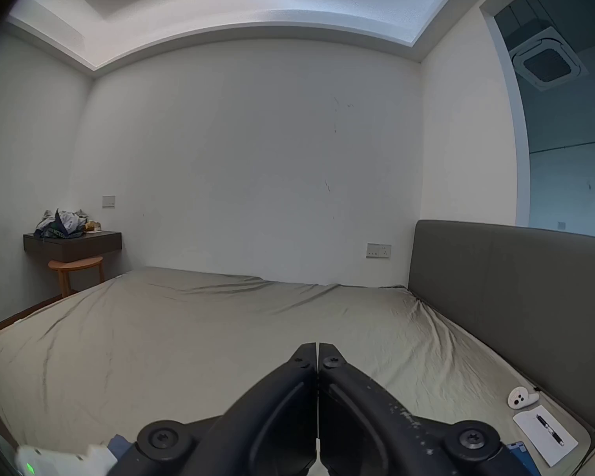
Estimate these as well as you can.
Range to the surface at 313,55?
133.9 centimeters, roughly.
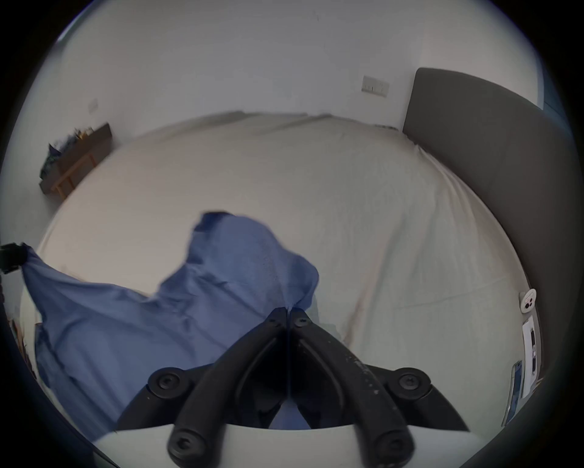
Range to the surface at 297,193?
39.0 centimeters, roughly.
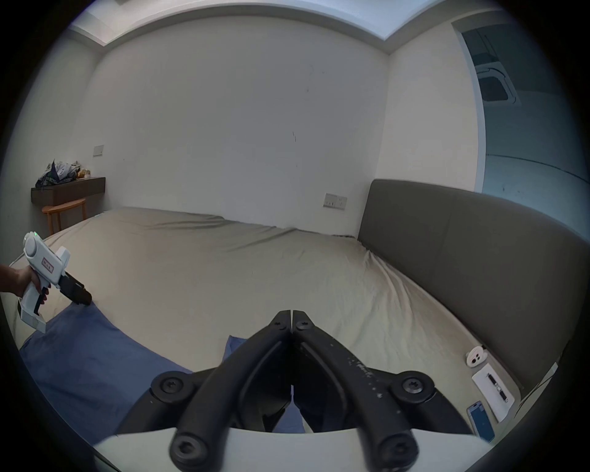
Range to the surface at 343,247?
108.3 centimeters, roughly.
